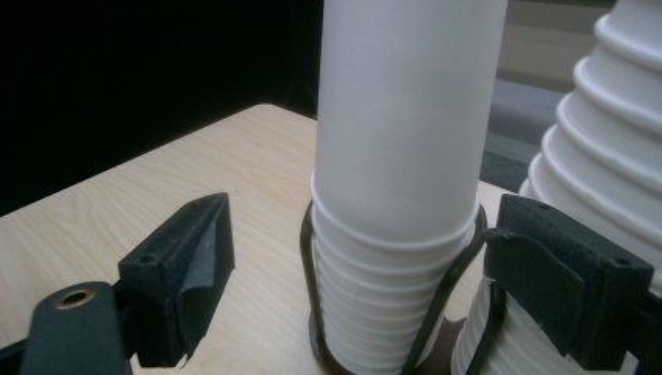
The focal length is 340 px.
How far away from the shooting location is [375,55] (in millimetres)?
117

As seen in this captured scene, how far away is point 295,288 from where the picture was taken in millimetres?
314

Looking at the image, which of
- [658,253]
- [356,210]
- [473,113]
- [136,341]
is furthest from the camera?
[356,210]

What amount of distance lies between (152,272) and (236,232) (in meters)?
0.321

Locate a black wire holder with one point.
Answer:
(308, 252)

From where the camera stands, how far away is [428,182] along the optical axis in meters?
0.138

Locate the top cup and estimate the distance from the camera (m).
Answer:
(406, 117), 0.124 m

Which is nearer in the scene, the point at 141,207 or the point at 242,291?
the point at 242,291

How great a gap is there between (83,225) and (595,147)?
1.522 ft

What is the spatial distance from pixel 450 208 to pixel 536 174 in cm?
3.6

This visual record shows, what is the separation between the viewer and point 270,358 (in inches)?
10.39

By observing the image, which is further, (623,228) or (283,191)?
(283,191)

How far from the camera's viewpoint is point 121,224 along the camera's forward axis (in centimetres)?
38.6

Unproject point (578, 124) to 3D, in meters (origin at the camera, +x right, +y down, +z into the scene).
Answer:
(0.084, -0.021, 0.114)

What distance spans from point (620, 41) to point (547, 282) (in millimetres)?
76

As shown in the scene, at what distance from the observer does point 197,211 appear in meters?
0.083

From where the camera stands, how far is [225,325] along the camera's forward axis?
0.937ft

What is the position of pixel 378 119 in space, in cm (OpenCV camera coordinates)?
(1.8, -2.5, 12.8)

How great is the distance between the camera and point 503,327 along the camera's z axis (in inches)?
5.82
